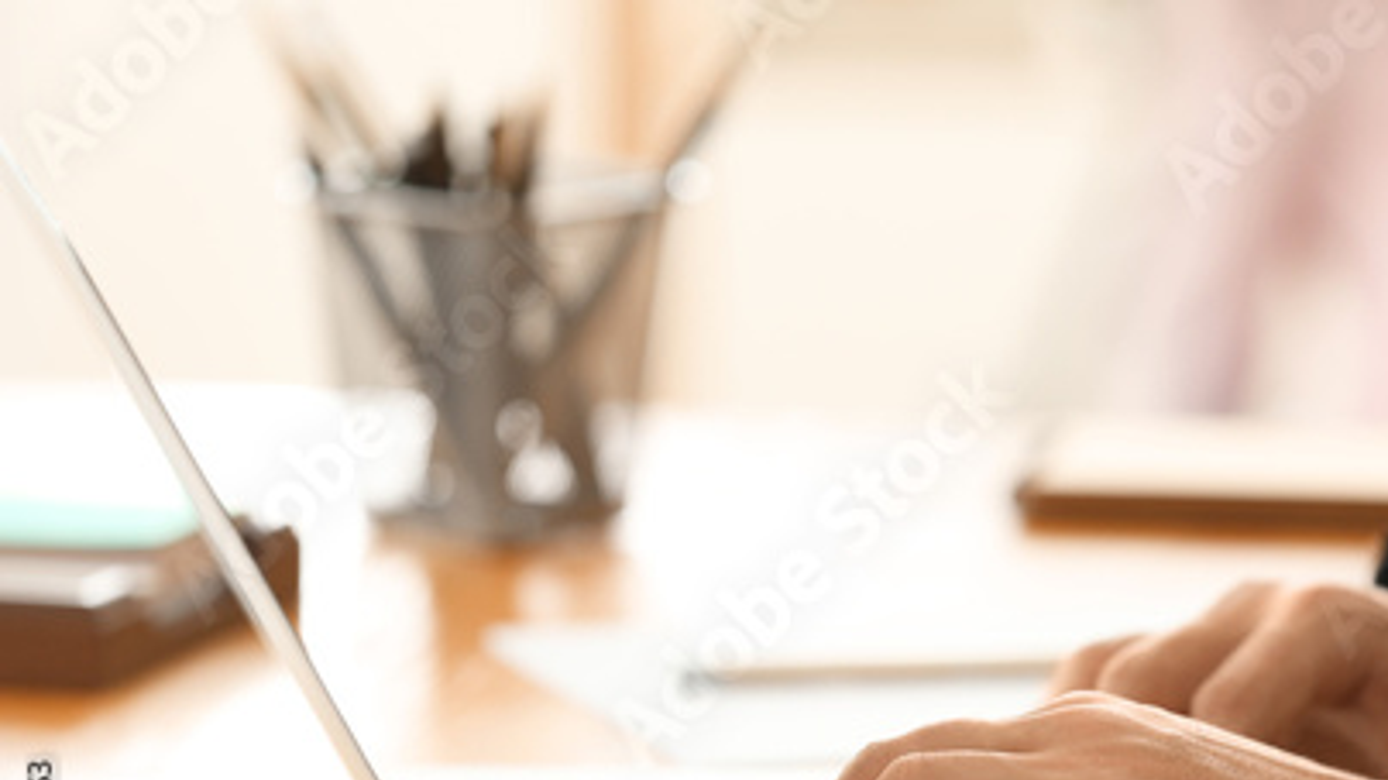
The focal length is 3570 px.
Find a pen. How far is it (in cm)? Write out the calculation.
Position in the image: (874, 668)
Edges: (692, 675), (1056, 661)
Size in pixels = √((1056 − 692)² + (675 − 661)²) = 364 px
Real size ≈ 11.5 cm
Depth = focal length × real size / size in pixels = 3570 × 11.5 / 364 = 112.8 cm
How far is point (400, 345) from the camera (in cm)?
125.3
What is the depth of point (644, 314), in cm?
129.1
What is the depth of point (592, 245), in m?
1.26
